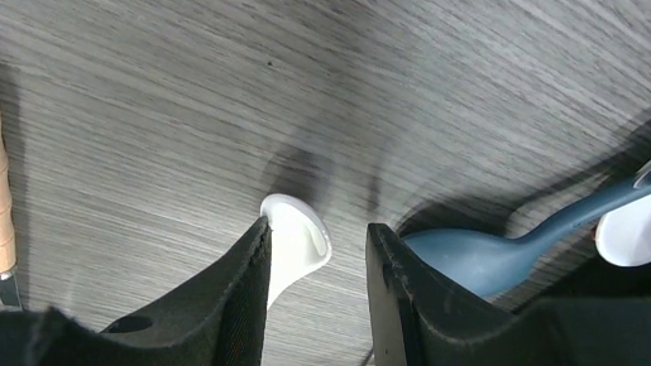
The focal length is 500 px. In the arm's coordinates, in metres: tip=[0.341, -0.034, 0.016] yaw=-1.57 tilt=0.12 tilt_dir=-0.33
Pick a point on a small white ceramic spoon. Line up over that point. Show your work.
Small white ceramic spoon: at (300, 237)
Going straight down, the gripper lands at: (322, 228)
Error right in the image ~ -0.007 m
Error up in the image ~ -0.005 m
Image right, in the arm's axes = (cos(yaw), sin(yaw)) = (cos(-1.57), sin(-1.57)) = (0.001, -1.000)
Image up, in the arm's axes = (-sin(yaw), cos(yaw)) = (1.000, 0.001)
Move = error right * image right + error up * image up = -0.007 * (0.001, -1.000) + (-0.005) * (1.000, 0.001) = (-0.005, 0.007) m
New position = tip + move = (0.341, -0.034) + (-0.005, 0.007) = (0.336, -0.027) m
Distance to move = sqrt((-0.005)**2 + 0.007**2) = 0.009 m
Lined up to begin with (within 0.02 m)? 0.009 < 0.02, so yes
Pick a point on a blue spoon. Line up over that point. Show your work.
Blue spoon: at (486, 263)
Going straight down, the gripper lands at: (322, 228)
Error right in the image ~ 0.048 m
Error up in the image ~ -0.005 m
Image right, in the arm's axes = (cos(yaw), sin(yaw)) = (cos(-1.57), sin(-1.57)) = (0.001, -1.000)
Image up, in the arm's axes = (-sin(yaw), cos(yaw)) = (1.000, 0.001)
Move = error right * image right + error up * image up = 0.048 * (0.001, -1.000) + (-0.005) * (1.000, 0.001) = (-0.005, -0.048) m
New position = tip + move = (0.341, -0.034) + (-0.005, -0.048) = (0.336, -0.082) m
Distance to move = sqrt((-0.005)**2 + (-0.048)**2) = 0.048 m
Lined up to begin with (within 0.02 m)? 0.048 >= 0.02, so no
